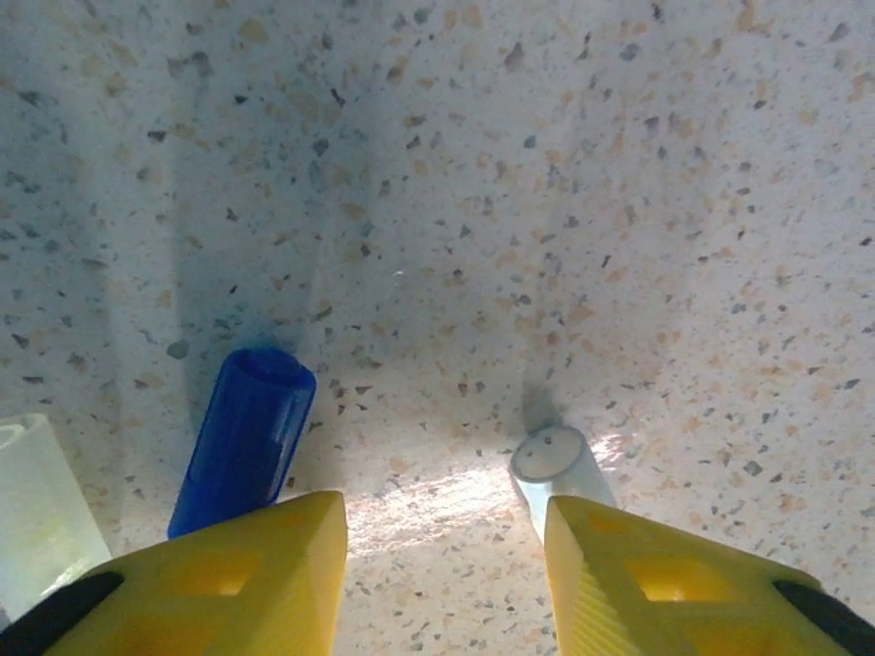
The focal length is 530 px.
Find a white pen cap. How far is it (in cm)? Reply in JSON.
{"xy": [561, 463], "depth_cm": 10.5}
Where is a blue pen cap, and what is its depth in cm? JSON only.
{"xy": [248, 439], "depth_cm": 8.4}
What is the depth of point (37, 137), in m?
0.075
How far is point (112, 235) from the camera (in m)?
0.080
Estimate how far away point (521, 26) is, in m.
0.082
